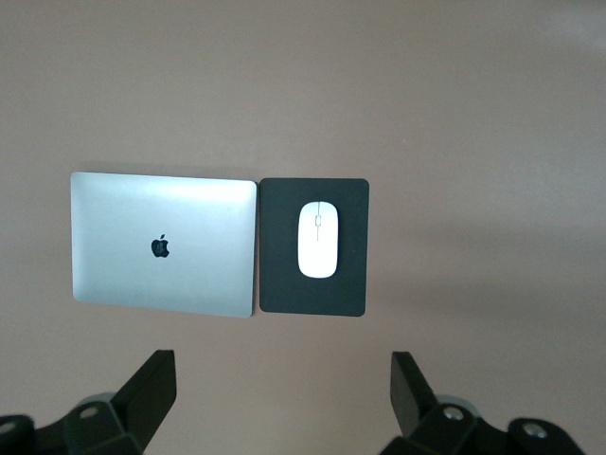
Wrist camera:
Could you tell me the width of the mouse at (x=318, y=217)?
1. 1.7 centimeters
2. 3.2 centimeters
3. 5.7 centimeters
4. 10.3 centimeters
3
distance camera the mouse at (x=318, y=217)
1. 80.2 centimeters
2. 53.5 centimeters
2
